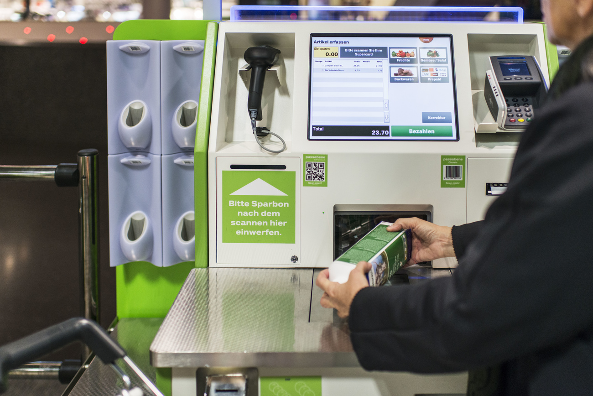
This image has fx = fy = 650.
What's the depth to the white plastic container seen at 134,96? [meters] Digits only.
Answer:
1.74
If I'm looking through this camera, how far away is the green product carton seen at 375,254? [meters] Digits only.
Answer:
1.28
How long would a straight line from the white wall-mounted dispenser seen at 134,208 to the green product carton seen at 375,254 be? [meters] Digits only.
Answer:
0.78
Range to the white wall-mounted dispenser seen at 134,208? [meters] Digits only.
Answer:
1.77
